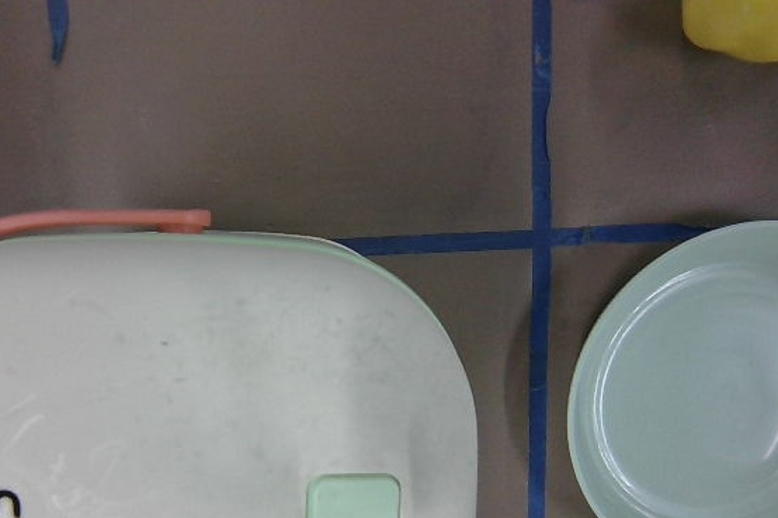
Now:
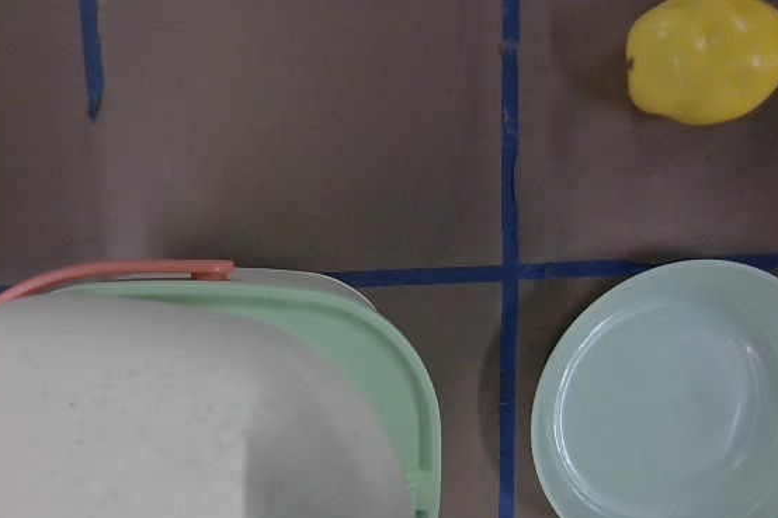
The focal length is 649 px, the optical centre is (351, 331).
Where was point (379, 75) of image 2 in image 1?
[390, 6]
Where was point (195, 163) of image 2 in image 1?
[177, 112]
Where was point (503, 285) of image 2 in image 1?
[533, 253]
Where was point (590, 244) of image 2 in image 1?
[635, 205]
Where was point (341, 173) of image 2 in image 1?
[347, 123]
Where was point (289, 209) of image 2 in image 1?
[287, 166]
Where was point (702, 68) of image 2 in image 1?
out of view
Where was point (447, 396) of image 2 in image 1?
[469, 382]
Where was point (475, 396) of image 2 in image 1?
[501, 381]
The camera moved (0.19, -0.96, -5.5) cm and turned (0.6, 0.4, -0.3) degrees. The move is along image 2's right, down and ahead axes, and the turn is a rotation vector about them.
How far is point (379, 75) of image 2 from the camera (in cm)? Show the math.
Same point in image 1: (390, 6)
Lens distortion: small
Without the rotation = (390, 6) rotated by (-0.6, -0.4, 0.3) degrees = (387, 15)
Shift in y = 15 - 75 = -60 px
Pixels from centre = 15 - 331 = -316 px
Depth = (focal length · move down - pixels from centre · move ahead) / shift = (649 · (-0.96) - (-316) · (-5.5)) / (-60) = (-623.04 - 1738) / (-60) = -2361.04 / (-60) = 39.4 cm
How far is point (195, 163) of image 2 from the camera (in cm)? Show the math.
Same point in image 1: (177, 112)
Lens distortion: small
Without the rotation = (177, 112) rotated by (-0.6, -0.4, 0.3) degrees = (174, 118)
Shift in y = 118 - 163 = -45 px
Pixels from centre = 118 - 331 = -213 px
Depth = (focal length · move down - pixels from centre · move ahead) / shift = (649 · (-0.96) - (-213) · (-5.5)) / (-45) = (-623.04 - 1171.5) / (-45) = -1794.54 / (-45) = 39.9 cm
